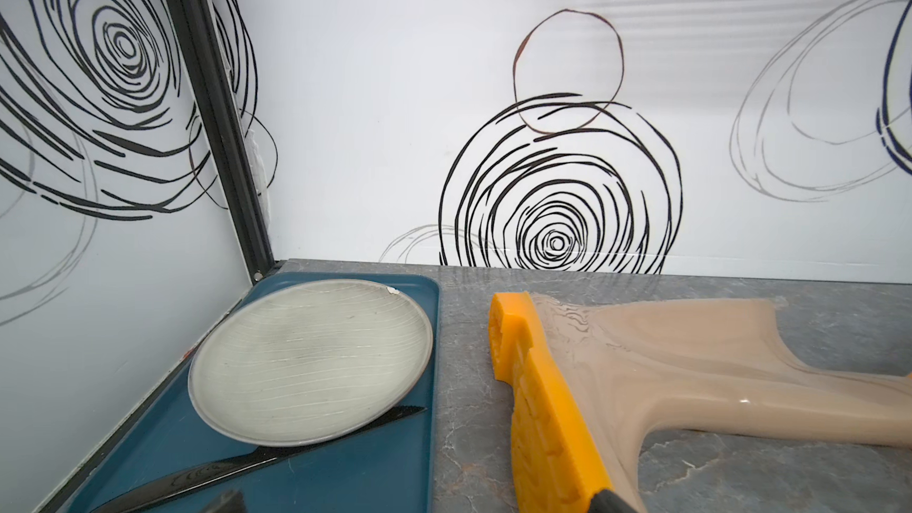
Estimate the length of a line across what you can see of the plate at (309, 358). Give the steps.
True span ~ 19.8 cm
Edge pixels: (195, 408), (427, 316)
Span in pixels = sqrt((427 - 195)**2 + (408 - 316)**2) = 250 px
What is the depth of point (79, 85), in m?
0.30
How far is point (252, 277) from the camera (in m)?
0.52
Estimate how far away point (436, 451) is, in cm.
25.4
